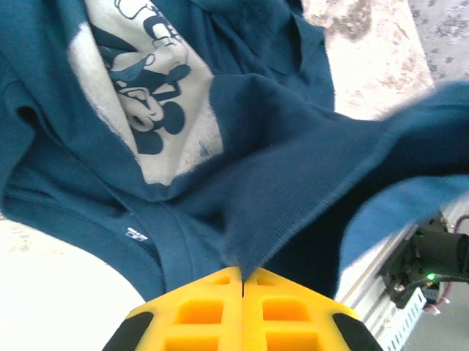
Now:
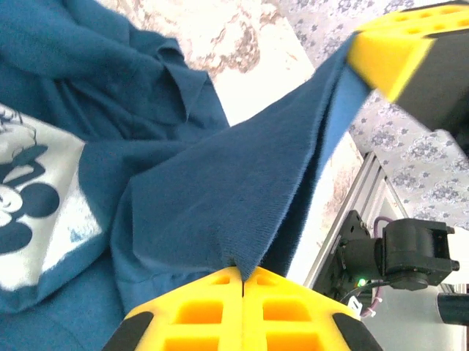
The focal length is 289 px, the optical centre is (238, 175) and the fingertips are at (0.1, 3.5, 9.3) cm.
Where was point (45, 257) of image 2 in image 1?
[178, 165]
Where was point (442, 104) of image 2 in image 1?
out of view
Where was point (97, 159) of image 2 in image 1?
[224, 89]
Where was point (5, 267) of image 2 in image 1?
[145, 165]
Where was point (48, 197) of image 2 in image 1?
[179, 116]
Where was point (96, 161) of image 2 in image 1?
[224, 90]
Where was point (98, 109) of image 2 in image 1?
[228, 46]
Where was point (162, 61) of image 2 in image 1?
[289, 10]
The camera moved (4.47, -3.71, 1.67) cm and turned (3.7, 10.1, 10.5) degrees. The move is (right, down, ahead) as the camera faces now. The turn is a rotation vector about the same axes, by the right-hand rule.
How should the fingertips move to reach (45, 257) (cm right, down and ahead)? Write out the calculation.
Match in image 1: (178, 165)
Lens distortion: small
Corrected for the turn = (178, 165) rotated by (-3.7, -10.1, -10.5) degrees = (123, 200)
Shift in x = 123 - 45 = 78 px
Pixels from centre = 123 - 238 = -115 px
Depth = (focal length · move right - pixels from centre · move ahead) / shift = (289 · 4.47 - (-115) · 1.67) / 78 = (1291.83 - (-192.05)) / 78 = 1483.88 / 78 = 19.0 cm
Right of the camera = (x - centre x) · depth / focal length = (45 - 238) · 19.0 / 289 = -12.7 cm
Down from the camera = (y - centre y) · depth / focal length = (257 - 175) · 19.0 / 289 = 5.4 cm
From the fingertips = (right, down, depth) - fingertips = (-12.7, 5.4, 19.0) - (0.1, 3.5, 9.3) = (-12.8, 1.9, 9.7) cm
Is that point where the fingertips would close? no
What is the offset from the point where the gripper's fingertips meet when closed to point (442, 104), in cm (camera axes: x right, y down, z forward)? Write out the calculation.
Match in image 1: out of view, so can't triangulate
Depth by eye ≈ 15.4 cm
Right of the camera ≈ 11.1 cm
Down from the camera ≈ -3.9 cm
From the fingertips = (right, down, depth) - fingertips = (11.1, -3.9, 15.4) - (0.1, 3.5, 9.3) = (11.0, -7.4, 6.1) cm
Is that point where the fingertips would close? no
